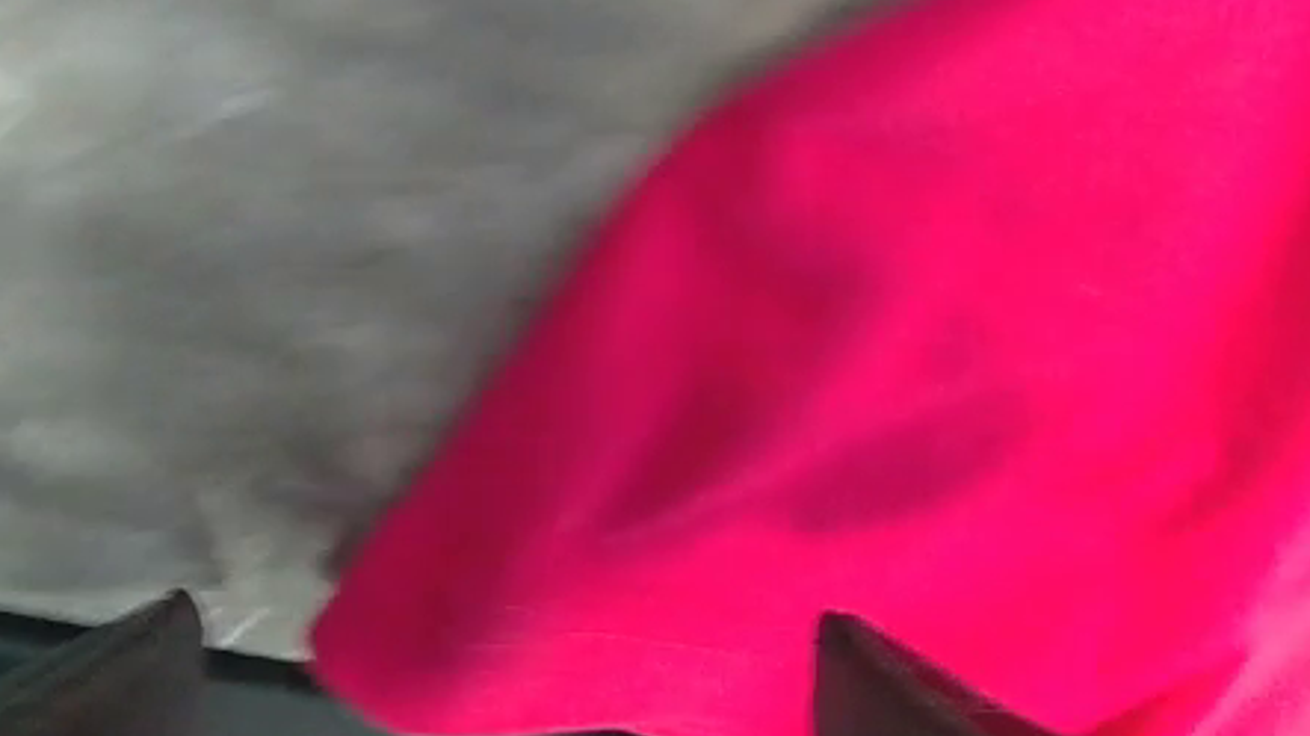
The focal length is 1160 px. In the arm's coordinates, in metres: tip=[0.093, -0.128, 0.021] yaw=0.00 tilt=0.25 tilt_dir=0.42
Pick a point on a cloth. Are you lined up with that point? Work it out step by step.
Cloth: at (1048, 335)
Spot straight below the gripper: (497, 606)
Error right in the picture ≈ 0.073 m
Error up in the picture ≈ 0.028 m
Picture right, in the arm's axes = (cos(yaw), sin(yaw)) = (cos(0.00), sin(0.00)) = (1.000, 0.000)
Picture up, in the arm's axes = (-sin(yaw), cos(yaw)) = (0.000, 1.000)
Move = error right · picture right + error up · picture up = 0.073 · (1.000, 0.000) + 0.028 · (0.000, 1.000) = (0.073, 0.028) m
New position = tip + move = (0.093, -0.128) + (0.073, 0.028) = (0.166, -0.100) m
Distance to move = √(0.073² + 0.028²) = 0.078 m
Lined up (within 0.02 m)? 0.078 ≥ 0.02, so no
